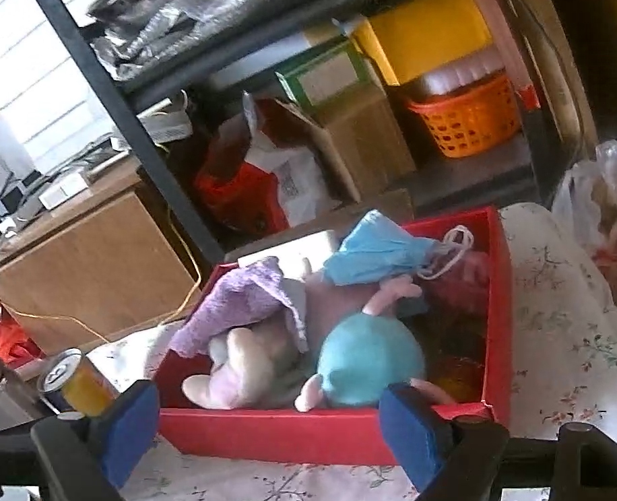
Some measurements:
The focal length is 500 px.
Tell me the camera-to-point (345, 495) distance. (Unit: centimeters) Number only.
31.9

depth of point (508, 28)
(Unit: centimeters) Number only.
58.4

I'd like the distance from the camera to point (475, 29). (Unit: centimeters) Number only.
69.2

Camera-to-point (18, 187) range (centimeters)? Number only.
90.6

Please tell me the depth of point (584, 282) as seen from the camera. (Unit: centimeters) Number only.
36.5

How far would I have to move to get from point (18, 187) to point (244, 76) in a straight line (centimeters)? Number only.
53.6

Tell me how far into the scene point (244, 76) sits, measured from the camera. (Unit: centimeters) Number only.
104.2

